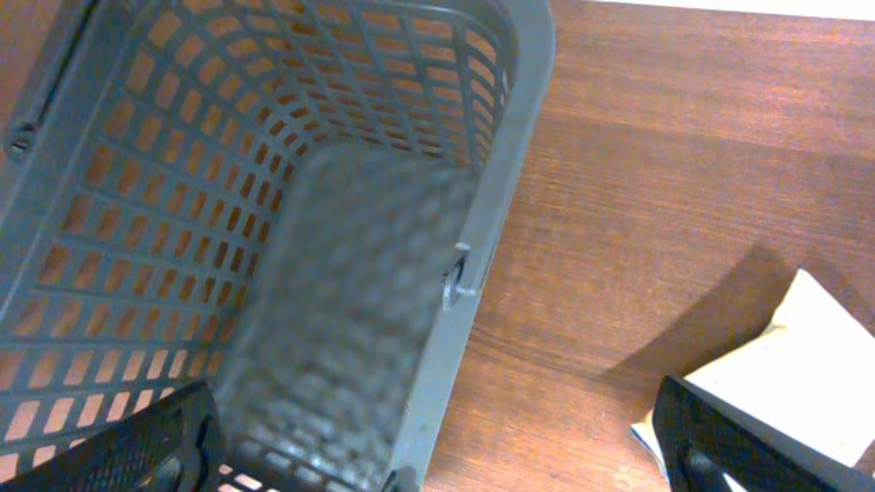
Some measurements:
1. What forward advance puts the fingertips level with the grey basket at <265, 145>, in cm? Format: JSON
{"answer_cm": 38.6}
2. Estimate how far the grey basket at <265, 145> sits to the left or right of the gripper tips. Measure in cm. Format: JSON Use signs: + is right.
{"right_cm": -17.8}
